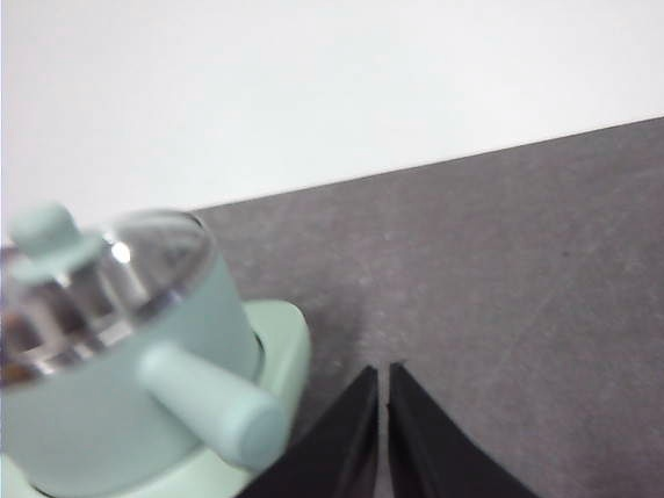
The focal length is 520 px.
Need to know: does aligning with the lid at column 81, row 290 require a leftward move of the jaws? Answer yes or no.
yes
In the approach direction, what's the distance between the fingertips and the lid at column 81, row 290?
6.2 in
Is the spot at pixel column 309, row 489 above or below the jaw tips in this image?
below
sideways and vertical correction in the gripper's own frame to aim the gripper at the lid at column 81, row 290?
left: 6.4 in, down: 1.9 in
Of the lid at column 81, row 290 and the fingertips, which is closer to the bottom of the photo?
the fingertips
